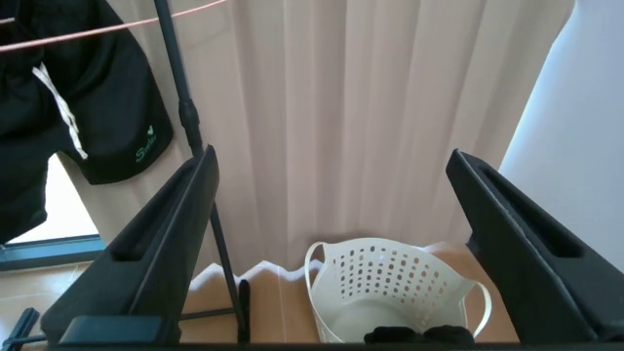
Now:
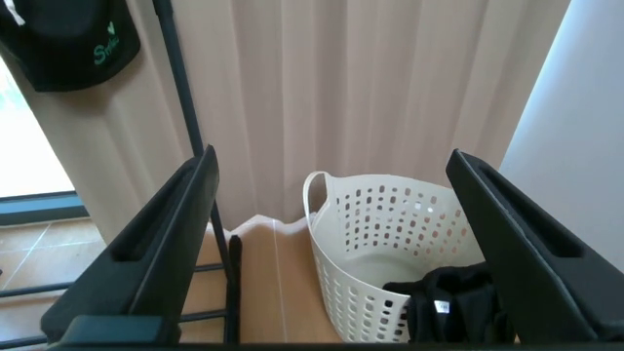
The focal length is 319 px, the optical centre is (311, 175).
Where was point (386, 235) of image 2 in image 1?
[377, 284]
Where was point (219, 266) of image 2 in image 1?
[231, 310]
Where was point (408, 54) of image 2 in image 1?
[396, 134]
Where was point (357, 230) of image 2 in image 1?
[351, 281]
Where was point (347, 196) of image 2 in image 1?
[342, 256]
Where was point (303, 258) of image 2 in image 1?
[304, 301]
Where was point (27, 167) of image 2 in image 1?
[56, 214]
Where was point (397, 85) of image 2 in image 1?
[387, 157]
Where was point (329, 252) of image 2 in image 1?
[327, 303]
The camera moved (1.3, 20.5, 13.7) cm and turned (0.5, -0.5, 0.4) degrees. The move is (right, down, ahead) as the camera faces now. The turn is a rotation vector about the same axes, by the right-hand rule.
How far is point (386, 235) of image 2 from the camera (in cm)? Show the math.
Match in image 1: (377, 284)
Lens distortion: small
Without the rotation = (377, 284) rotated by (-0.5, 0.5, -0.4) degrees = (381, 287)
Shift in y = 287 − 235 = 52 px
Pixels from centre = 287 − 175 = 112 px
Depth = (focal length × move down − pixels from centre × move ahead) / shift = (319 × 20.5 − 112 × 13.7) / 52 = (6539.5 − 1534.4) / 52 = 5005.1 / 52 = 96.3 cm
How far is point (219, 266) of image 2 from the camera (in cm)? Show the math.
Match in image 1: (231, 310)
Lens distortion: small
Without the rotation = (231, 310) rotated by (-0.5, 0.5, -0.4) degrees = (235, 314)
Shift in y = 314 − 266 = 48 px
Pixels from centre = 314 − 175 = 139 px
Depth = (focal length × move down − pixels from centre × move ahead) / shift = (319 × 20.5 − 139 × 13.7) / 48 = (6539.5 − 1904.3) / 48 = 4635.2 / 48 = 96.6 cm
